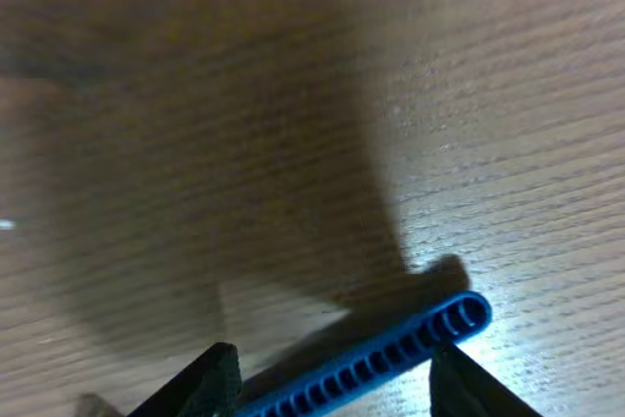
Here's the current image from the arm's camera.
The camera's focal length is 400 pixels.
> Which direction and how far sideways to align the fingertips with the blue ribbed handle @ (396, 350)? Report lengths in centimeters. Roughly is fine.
2 centimeters right or so.
